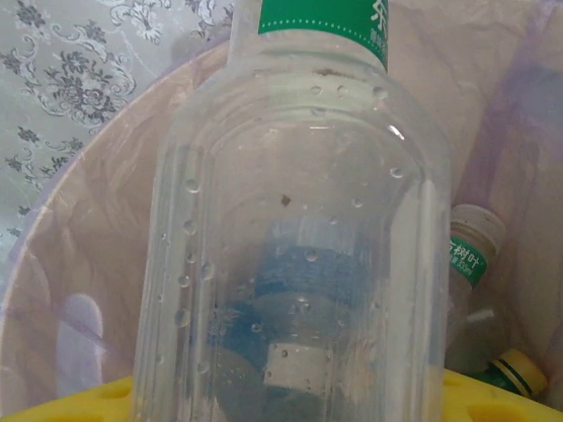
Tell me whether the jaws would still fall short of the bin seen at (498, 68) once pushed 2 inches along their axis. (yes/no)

yes

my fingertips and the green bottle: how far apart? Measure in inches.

9.1 inches

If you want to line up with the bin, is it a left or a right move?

right

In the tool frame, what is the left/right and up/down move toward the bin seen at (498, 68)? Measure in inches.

4.4 inches right, 2.6 inches up

